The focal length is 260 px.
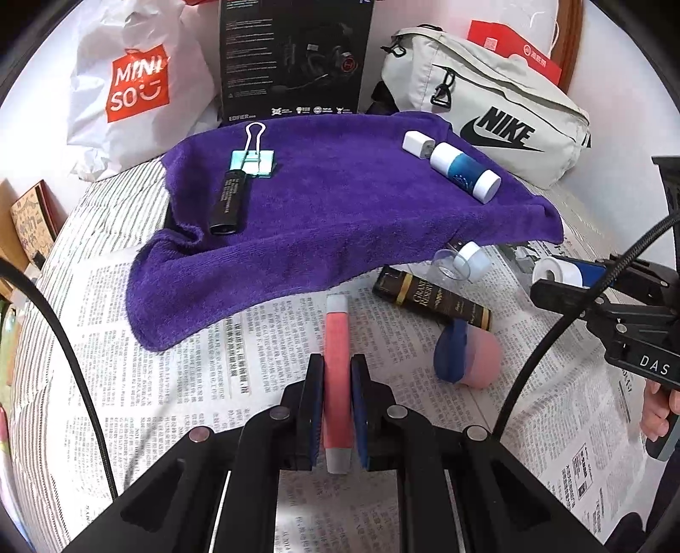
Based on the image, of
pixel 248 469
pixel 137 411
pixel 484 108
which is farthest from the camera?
pixel 484 108

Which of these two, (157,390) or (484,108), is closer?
(157,390)

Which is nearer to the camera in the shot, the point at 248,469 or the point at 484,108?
the point at 248,469

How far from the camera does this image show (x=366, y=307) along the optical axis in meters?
0.153

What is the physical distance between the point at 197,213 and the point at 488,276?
0.226 meters

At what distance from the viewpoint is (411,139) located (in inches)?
10.34

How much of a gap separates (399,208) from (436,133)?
0.622 ft

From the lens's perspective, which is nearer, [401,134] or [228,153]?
[228,153]

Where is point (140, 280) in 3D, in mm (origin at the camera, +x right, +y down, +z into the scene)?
(-103, -8, 110)

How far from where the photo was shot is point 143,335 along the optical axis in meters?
0.117

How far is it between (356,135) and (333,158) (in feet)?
0.210

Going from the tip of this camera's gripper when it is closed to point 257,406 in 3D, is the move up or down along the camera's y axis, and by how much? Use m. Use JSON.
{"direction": "down", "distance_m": 0.018}

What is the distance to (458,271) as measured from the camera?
0.563 ft

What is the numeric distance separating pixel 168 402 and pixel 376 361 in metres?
0.113

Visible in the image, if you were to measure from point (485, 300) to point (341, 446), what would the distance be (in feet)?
0.452

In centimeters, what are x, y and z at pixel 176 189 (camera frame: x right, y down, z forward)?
(-11.7, -7.7, 15.3)

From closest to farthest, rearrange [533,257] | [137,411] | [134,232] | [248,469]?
[248,469], [137,411], [134,232], [533,257]

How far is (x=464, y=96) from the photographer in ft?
0.832

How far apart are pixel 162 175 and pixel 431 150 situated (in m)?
0.323

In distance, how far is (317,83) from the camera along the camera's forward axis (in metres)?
0.287

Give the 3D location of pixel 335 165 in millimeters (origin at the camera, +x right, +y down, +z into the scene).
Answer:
(-1, -130, 238)

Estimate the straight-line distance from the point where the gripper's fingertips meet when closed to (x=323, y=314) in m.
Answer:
0.031

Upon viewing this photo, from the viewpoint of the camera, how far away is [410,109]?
1.042 ft

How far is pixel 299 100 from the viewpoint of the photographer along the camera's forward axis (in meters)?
0.305

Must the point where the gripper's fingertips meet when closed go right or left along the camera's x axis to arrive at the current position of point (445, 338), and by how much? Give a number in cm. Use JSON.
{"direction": "right", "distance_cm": 5.8}

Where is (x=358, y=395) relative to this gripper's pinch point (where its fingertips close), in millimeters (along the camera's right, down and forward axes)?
(8, 1, -42)

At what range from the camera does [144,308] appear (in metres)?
0.111
